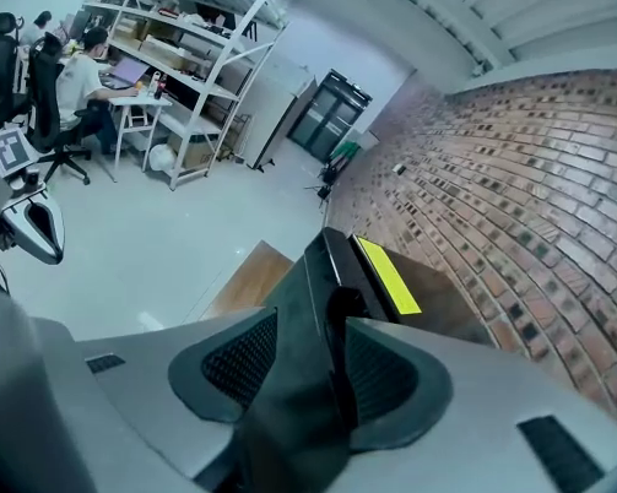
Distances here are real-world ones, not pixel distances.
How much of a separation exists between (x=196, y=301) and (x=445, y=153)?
6.655 ft

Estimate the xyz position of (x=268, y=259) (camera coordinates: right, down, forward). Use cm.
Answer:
(-17.4, 5.7, 79.3)

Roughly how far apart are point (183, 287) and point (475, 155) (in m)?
2.04

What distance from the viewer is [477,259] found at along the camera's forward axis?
0.55 m

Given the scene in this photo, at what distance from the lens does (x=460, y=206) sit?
732 millimetres

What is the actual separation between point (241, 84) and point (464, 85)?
10.070ft

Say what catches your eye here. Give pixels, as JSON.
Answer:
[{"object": "seated person", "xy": [80, 80]}]

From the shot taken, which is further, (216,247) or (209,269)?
(216,247)

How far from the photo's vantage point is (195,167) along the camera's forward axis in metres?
1.78

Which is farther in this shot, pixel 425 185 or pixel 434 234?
pixel 425 185

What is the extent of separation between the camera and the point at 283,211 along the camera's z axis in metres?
2.66

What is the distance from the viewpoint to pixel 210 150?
5.854ft

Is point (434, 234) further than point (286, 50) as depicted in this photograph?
No

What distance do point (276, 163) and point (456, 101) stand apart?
3474mm

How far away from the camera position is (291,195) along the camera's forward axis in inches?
124.43

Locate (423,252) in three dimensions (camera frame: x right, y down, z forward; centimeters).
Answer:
(57.6, 4.1, 83.8)

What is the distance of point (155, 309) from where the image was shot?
0.96 meters

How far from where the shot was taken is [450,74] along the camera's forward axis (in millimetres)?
1064
